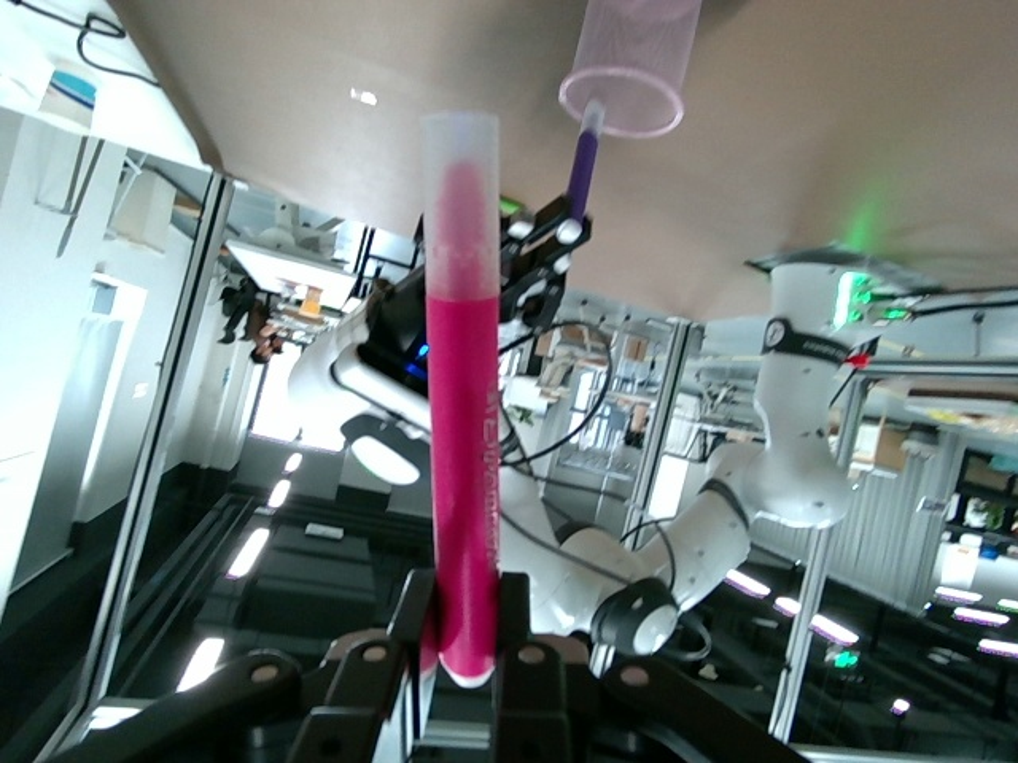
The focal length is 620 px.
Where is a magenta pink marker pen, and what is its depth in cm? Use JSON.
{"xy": [462, 142], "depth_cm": 11.5}
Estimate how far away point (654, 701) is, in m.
0.10
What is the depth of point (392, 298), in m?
0.44
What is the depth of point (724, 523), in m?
0.88
